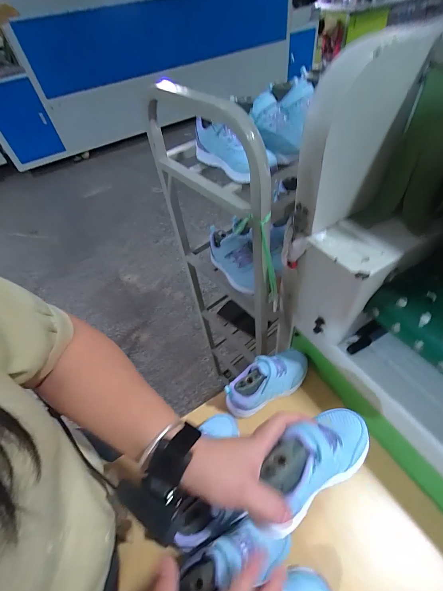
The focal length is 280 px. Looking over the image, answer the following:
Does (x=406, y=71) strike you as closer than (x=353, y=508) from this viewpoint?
Yes

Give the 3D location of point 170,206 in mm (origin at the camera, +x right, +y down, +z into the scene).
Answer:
(-116, -204, 665)

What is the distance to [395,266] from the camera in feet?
1.226

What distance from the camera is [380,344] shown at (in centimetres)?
45.3

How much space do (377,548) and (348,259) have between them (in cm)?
42.3

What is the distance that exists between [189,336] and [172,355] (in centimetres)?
14.3

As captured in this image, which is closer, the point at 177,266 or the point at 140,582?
the point at 140,582

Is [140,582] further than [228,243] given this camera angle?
No

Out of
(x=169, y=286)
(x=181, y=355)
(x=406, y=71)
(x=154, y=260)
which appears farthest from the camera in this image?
(x=154, y=260)

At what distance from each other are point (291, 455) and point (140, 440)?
0.160 m

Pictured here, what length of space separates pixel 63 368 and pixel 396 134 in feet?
1.637

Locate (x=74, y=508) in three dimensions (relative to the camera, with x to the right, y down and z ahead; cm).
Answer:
(-13.4, 19.5, 25.4)

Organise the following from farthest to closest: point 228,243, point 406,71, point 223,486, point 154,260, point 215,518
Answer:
point 154,260
point 228,243
point 215,518
point 406,71
point 223,486

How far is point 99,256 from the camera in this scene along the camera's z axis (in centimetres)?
218.1

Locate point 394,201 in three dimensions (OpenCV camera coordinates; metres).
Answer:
(0.259, -0.139, 0.416)

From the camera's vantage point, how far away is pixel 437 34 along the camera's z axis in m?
0.296

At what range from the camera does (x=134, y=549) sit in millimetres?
420

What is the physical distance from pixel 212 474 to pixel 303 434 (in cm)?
10.3

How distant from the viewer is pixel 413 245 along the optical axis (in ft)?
1.233

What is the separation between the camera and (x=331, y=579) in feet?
1.233

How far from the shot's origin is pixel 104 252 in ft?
7.152

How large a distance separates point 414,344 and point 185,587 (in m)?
0.427

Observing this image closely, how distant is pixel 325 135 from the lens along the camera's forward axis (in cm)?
30.9
